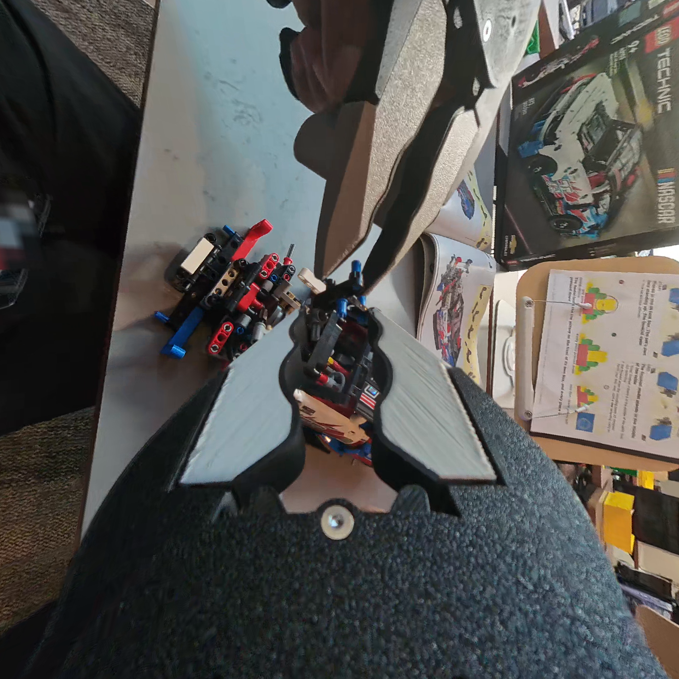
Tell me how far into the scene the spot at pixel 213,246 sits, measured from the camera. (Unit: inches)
about 7 in
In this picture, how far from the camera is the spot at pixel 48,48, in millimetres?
about 213 mm
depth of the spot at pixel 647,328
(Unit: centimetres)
about 45 cm
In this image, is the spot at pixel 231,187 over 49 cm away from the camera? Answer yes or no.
no
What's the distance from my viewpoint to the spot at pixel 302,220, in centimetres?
about 26 cm
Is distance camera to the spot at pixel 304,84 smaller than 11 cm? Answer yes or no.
no
